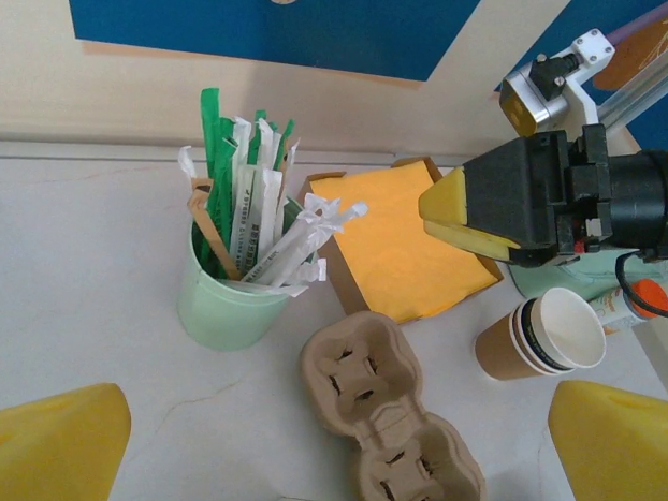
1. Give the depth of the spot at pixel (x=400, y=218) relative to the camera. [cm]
56.1
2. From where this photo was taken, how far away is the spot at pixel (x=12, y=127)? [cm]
46.6
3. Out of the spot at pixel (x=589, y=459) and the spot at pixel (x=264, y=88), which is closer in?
spot at pixel (x=589, y=459)
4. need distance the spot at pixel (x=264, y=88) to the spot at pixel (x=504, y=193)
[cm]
37.6
